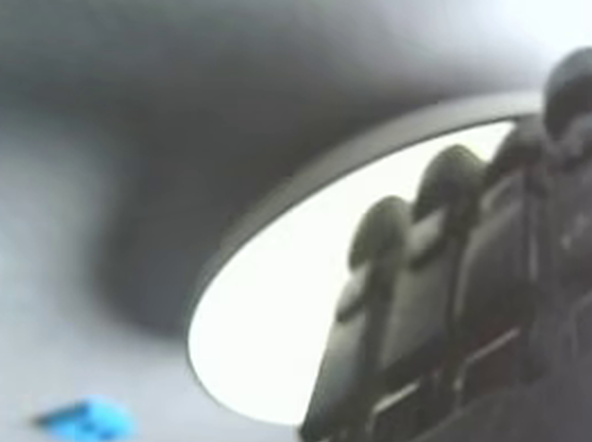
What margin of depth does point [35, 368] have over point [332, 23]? about 11.8 centimeters
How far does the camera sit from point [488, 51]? about 20.7 centimeters
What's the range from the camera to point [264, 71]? about 19.3 centimeters
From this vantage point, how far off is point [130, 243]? about 24.3 centimeters
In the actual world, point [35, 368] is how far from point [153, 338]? about 4.8 centimeters
